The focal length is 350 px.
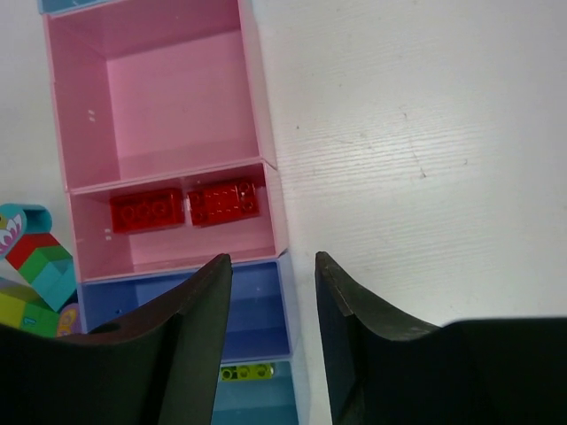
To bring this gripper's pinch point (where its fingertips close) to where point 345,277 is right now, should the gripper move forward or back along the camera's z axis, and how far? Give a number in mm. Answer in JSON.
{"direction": "back", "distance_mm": 38}

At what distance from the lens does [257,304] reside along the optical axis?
1.088 feet

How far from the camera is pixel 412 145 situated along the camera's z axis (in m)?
0.318

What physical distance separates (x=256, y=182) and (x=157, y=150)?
110 mm

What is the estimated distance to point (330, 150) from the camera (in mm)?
327

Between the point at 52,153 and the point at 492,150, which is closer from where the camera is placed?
the point at 492,150

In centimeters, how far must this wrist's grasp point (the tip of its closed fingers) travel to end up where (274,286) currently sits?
18.7

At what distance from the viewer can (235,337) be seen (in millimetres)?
315

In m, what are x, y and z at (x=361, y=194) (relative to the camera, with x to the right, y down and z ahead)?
(0.071, -0.019, 0.323)

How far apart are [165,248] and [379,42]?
0.284 m

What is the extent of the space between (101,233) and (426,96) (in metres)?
0.318

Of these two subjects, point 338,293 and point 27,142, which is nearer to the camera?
point 338,293

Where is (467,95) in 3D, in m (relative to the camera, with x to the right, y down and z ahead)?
(0.164, -0.108, 0.312)

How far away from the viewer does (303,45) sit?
33.1 centimetres

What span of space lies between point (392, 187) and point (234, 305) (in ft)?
0.607

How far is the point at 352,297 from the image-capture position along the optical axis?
0.093m

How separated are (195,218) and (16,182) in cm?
21.5

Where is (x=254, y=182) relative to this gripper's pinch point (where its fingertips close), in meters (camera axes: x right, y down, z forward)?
(-0.023, -0.049, 0.171)

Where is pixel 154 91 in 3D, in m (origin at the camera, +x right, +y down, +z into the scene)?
(-0.131, -0.123, 0.348)

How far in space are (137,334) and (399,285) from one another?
0.939 feet

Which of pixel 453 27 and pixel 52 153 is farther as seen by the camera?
pixel 52 153

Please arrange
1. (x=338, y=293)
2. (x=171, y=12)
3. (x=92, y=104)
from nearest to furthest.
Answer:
(x=338, y=293), (x=171, y=12), (x=92, y=104)

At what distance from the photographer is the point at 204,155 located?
0.340 m

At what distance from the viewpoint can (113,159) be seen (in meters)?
0.346

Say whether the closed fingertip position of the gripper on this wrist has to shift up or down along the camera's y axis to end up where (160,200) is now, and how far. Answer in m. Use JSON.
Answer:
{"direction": "up", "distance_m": 0.033}

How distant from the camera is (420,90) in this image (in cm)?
31.7

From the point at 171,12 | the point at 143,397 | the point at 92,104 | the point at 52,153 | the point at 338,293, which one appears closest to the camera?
the point at 143,397
